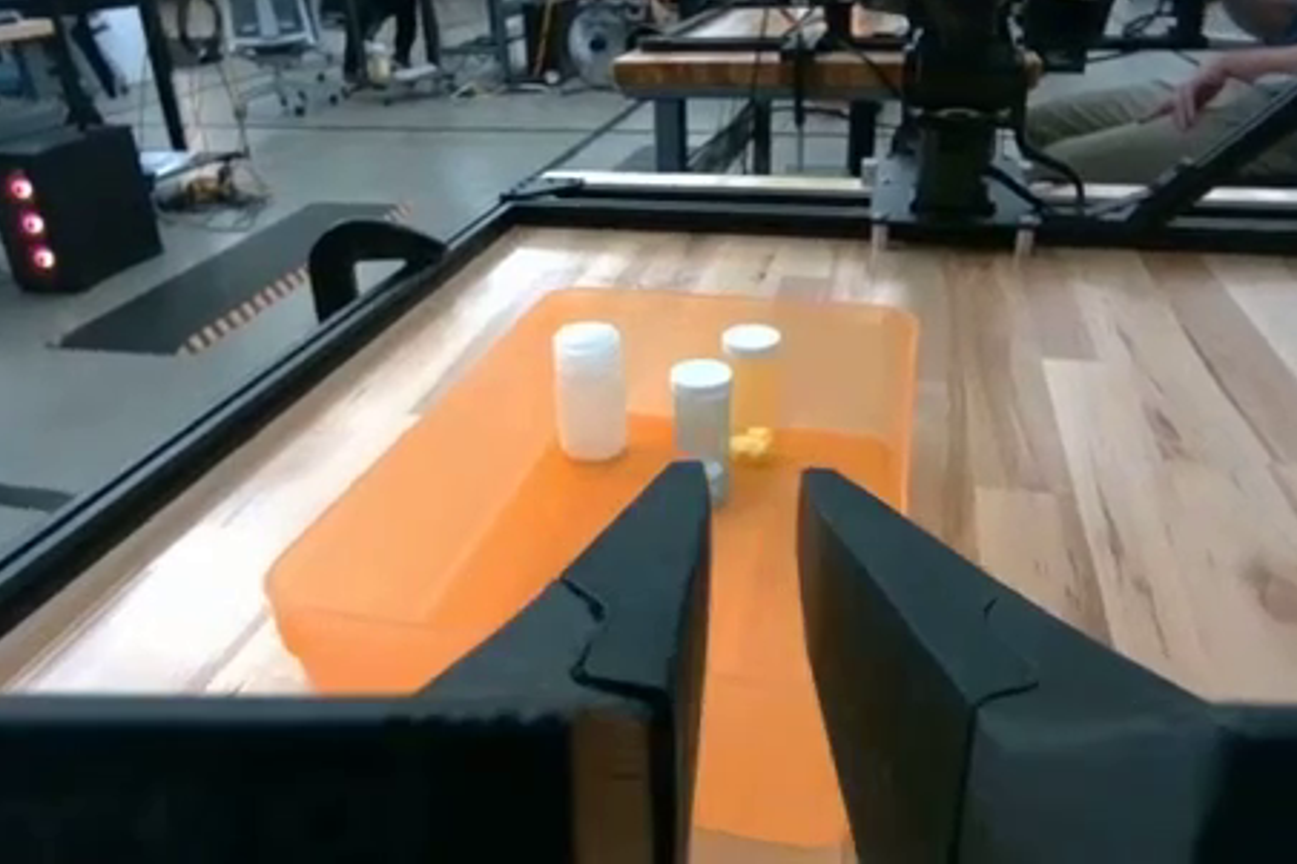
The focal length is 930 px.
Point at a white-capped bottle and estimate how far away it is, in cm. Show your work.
Position in the image: (592, 371)
Edge pixels: (587, 322), (594, 460)
Size in pixels = √((594 − 587)² + (460 − 322)²) = 138 px
True size ≈ 6.7 cm
Depth = focal length × true size / size in pixels = 930 × 6.7 / 138 = 45.2 cm
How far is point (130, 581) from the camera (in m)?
0.386
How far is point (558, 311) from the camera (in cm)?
47.0
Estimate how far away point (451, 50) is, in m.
5.041
